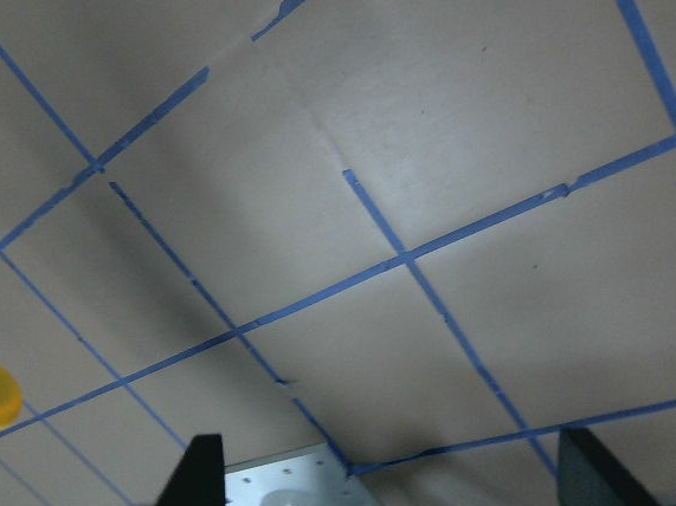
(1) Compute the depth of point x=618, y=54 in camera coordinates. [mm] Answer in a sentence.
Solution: The depth of point x=618, y=54 is 383 mm.
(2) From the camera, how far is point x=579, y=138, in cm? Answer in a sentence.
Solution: The estimated depth of point x=579, y=138 from the camera is 42.1 cm.
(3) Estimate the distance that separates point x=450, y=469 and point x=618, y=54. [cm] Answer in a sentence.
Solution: distance from point x=450, y=469 to point x=618, y=54 is roughly 49.9 cm
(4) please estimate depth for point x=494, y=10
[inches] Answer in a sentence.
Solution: The depth of point x=494, y=10 is 15.4 in.
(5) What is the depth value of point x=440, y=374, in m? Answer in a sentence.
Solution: Along the camera's viewing axis, point x=440, y=374 is 0.595 m out.
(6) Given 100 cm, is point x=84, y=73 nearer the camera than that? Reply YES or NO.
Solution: YES.
